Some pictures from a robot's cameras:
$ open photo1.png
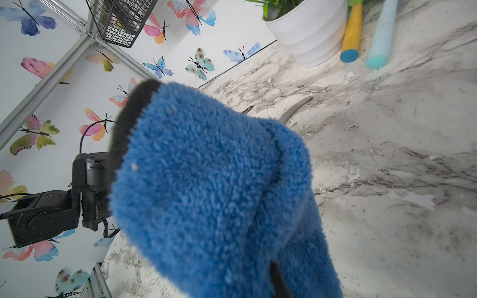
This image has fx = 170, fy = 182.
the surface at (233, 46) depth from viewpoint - 57.0 cm.
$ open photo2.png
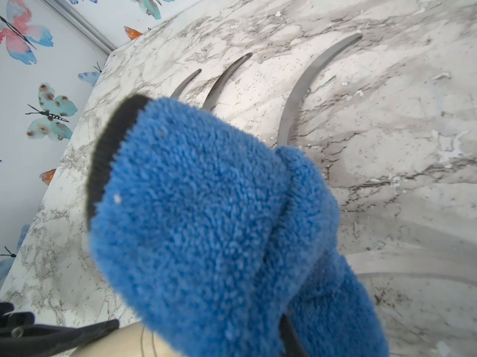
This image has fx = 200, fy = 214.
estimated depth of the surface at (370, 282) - 14.6 cm.
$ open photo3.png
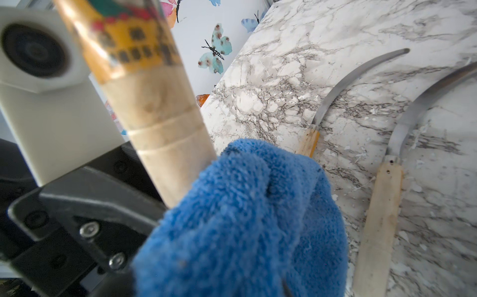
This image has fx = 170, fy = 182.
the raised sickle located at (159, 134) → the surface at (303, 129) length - 27.7 cm.
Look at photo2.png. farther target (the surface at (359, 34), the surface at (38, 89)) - The surface at (38, 89).
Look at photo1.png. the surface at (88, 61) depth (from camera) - 65.4 cm.
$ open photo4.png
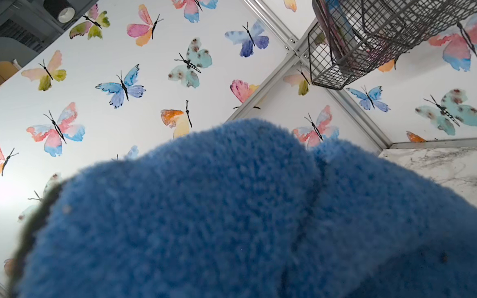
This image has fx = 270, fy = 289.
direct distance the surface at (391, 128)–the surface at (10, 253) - 111.3 cm.
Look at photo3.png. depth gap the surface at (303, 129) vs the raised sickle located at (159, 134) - 24.4 cm.
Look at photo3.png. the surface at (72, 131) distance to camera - 8.9 cm.
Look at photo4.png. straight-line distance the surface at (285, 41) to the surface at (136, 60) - 46.2 cm.
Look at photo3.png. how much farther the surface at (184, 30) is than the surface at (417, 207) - 35.2 cm.
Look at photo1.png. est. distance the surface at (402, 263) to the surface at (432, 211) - 5.2 cm.
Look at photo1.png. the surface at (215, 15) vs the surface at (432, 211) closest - The surface at (432, 211).
